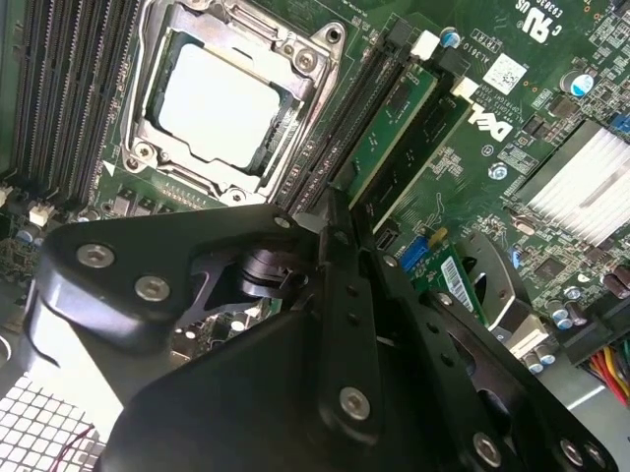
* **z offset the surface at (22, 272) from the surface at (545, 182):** 0.062 metres
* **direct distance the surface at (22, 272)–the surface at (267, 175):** 0.168 metres
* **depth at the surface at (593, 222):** 0.174 metres
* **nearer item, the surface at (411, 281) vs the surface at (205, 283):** The surface at (205, 283)
